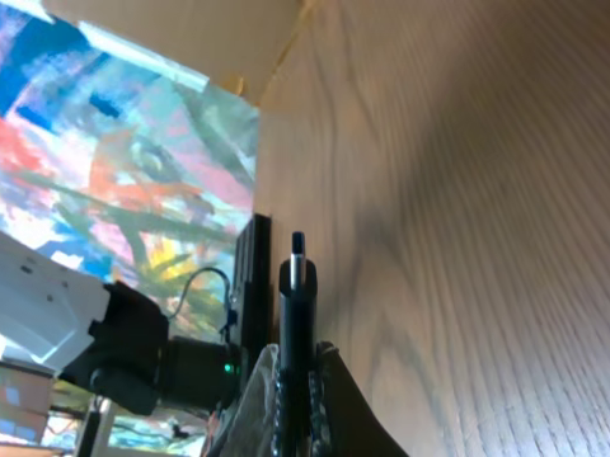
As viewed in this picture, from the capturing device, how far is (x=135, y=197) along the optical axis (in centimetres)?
101.9

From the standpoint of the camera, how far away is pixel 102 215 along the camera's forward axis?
41.99 inches

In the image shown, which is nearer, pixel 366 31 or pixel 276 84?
pixel 366 31

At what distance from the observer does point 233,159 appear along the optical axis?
93.1cm

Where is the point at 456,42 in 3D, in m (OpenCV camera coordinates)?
(0.105, -0.129, 0.288)

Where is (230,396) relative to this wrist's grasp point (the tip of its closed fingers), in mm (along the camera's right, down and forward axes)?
(-63, 118, 277)

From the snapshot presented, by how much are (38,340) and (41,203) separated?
0.89 metres

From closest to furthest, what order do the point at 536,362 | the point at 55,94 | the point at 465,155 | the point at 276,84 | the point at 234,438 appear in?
the point at 234,438 < the point at 536,362 < the point at 465,155 < the point at 276,84 < the point at 55,94

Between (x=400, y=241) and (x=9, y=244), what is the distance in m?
0.28

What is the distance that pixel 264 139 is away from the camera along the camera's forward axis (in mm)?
658

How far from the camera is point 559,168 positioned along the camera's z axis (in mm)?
189

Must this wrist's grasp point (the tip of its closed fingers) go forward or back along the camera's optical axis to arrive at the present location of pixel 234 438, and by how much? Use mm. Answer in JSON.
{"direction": "back", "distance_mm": 34}

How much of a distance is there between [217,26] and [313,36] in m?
0.19

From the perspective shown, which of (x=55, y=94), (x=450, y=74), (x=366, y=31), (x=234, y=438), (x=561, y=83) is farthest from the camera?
(x=55, y=94)

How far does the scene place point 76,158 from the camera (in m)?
0.92

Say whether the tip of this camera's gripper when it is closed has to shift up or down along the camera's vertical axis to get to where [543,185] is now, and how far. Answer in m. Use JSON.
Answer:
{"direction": "up", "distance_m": 0.054}

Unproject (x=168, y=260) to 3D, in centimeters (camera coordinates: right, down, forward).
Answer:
(-41.2, 9.8, 122.7)

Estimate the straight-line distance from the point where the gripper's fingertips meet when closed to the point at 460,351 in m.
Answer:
0.14

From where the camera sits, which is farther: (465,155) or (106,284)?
(106,284)

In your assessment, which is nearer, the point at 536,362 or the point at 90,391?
the point at 536,362

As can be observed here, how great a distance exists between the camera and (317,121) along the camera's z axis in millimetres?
478

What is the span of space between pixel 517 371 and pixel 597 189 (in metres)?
0.08

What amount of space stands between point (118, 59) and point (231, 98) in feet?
0.71

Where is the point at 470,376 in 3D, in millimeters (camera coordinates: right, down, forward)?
(77, 69, 195)

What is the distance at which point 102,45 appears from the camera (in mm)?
716

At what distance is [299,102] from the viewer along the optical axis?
1.841 feet

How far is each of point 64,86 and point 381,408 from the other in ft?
2.75
